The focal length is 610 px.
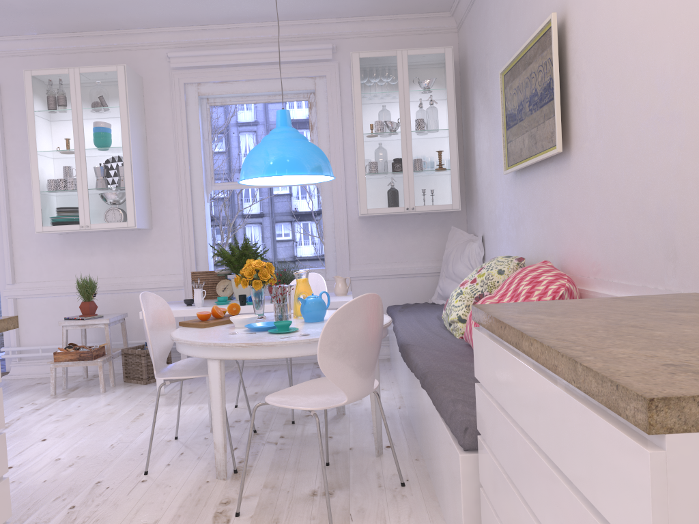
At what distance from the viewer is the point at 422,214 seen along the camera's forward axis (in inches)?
208

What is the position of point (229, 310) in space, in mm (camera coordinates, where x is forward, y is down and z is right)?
(3436, 277, -684)

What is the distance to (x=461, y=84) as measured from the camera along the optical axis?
5.21 metres

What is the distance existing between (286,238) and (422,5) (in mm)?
4327

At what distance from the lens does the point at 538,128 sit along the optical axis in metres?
3.02

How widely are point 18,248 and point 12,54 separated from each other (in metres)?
1.67

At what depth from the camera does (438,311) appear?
4468 mm

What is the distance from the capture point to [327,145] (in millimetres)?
5283

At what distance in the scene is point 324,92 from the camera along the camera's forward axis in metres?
5.27

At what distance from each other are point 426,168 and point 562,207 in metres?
2.03

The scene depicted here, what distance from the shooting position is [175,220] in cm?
527

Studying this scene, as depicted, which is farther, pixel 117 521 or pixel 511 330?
pixel 117 521

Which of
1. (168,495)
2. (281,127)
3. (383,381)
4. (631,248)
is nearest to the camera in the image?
(631,248)

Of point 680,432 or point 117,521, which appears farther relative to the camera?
point 117,521

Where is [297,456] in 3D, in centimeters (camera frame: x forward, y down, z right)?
(298, 96, -26)

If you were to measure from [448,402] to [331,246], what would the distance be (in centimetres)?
333

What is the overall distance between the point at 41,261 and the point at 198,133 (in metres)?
1.77

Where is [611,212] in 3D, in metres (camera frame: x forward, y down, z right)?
(2.39, -0.20, 1.03)

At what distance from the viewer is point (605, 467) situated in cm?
86

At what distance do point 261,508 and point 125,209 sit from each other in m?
3.18

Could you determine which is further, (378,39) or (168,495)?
(378,39)

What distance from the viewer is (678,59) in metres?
1.86

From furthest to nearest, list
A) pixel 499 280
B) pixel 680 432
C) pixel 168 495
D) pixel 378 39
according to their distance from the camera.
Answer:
1. pixel 378 39
2. pixel 499 280
3. pixel 168 495
4. pixel 680 432
